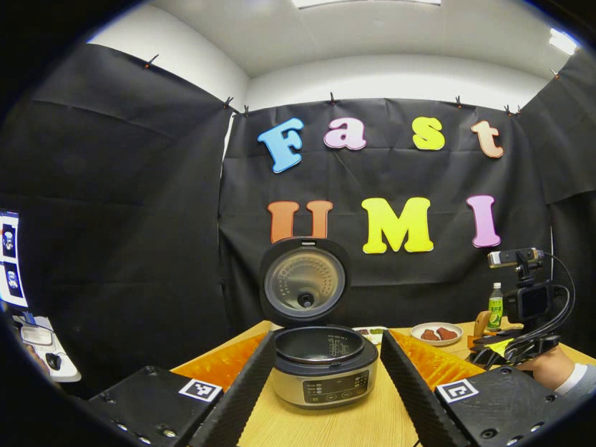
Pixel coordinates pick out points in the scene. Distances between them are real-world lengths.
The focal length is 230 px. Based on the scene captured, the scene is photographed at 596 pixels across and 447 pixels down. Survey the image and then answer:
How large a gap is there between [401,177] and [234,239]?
0.928 meters

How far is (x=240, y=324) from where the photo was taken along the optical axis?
3.578 ft

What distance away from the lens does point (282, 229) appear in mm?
1143

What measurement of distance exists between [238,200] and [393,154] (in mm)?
868

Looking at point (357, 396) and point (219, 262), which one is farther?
point (219, 262)

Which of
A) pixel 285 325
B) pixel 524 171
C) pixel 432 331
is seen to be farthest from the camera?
pixel 524 171

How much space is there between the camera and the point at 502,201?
833 mm

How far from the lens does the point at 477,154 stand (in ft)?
3.050

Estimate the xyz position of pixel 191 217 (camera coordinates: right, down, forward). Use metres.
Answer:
(-0.519, -0.041, 1.020)

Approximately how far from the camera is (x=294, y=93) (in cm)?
177.7

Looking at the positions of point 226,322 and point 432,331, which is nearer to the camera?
point 432,331

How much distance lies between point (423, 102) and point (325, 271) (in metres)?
1.309

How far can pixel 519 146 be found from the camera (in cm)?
80.1

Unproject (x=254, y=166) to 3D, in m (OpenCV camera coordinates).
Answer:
(-0.254, -0.360, 1.240)

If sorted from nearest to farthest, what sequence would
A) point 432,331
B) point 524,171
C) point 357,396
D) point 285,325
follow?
point 357,396, point 285,325, point 432,331, point 524,171

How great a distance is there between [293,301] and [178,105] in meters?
1.173

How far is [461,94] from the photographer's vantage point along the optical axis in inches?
39.96

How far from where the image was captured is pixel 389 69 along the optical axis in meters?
1.516

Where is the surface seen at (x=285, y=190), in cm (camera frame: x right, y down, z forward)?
(-6.7, -19.6, 118.7)

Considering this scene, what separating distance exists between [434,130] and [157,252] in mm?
1565

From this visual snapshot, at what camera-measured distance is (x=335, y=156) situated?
3.806 ft

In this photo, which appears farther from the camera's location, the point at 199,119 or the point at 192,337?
the point at 199,119

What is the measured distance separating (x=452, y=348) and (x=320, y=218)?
876 mm
